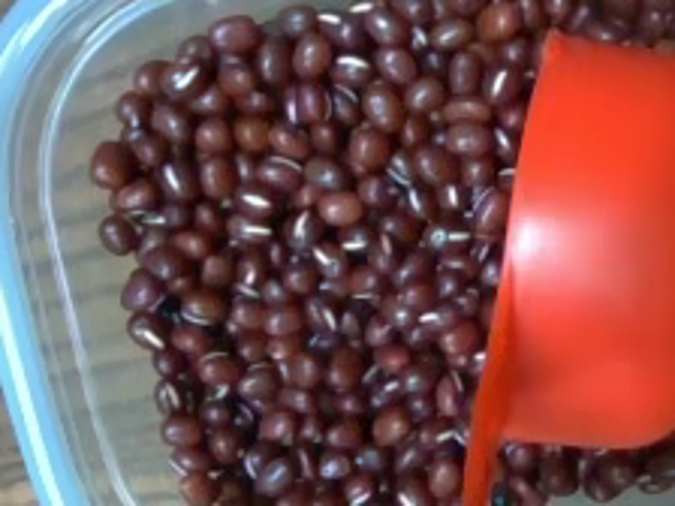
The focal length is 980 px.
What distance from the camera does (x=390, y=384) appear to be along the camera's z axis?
16.7 cm

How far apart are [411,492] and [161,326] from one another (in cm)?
5.1

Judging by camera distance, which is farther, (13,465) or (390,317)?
(13,465)

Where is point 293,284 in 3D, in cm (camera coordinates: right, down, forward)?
(-0.7, 0.5, 16.9)

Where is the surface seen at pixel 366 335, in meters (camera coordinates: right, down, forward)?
(0.005, 0.014, 0.167)

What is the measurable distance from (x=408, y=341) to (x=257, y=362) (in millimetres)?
27

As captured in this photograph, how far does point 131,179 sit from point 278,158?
0.03 meters

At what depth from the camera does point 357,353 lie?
169mm

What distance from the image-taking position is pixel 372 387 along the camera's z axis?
169mm

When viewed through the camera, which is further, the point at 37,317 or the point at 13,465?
the point at 13,465

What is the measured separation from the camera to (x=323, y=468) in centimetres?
16.9

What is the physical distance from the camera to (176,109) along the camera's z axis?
169mm

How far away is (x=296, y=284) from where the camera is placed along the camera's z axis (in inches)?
6.64

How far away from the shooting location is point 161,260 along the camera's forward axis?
0.17 m

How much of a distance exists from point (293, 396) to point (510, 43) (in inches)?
2.74

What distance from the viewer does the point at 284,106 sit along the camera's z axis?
0.17 metres

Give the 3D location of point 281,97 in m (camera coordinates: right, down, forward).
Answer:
(-0.008, -0.025, 0.167)

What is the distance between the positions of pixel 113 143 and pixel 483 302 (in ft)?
0.22

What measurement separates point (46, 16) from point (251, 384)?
6.5 cm

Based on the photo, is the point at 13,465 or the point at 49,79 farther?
the point at 13,465

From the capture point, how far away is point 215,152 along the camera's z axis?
16.8 centimetres
